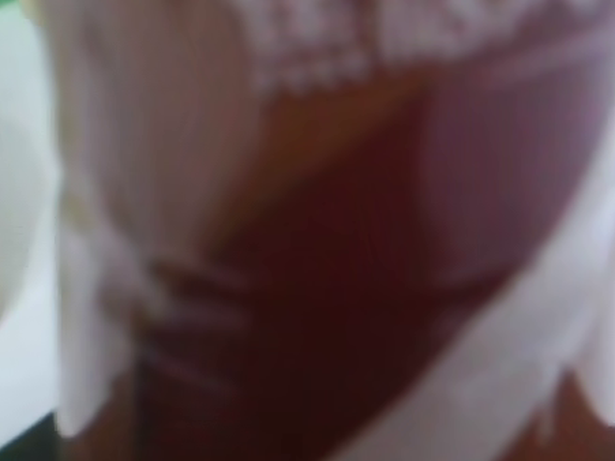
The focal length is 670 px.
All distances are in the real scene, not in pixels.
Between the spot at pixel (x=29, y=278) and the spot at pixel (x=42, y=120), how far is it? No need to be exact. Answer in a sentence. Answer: The spot at pixel (x=42, y=120) and the spot at pixel (x=29, y=278) are 7 cm apart.
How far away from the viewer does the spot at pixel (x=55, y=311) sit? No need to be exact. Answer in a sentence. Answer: The depth of the spot at pixel (x=55, y=311) is 17 cm.
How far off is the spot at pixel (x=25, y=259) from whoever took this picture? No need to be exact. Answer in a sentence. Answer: From where the picture was taken, the spot at pixel (x=25, y=259) is about 18 cm away.
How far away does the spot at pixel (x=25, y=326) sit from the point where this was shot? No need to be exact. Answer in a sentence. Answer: The spot at pixel (x=25, y=326) has a depth from the camera of 17 cm.
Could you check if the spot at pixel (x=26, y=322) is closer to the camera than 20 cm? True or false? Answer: true
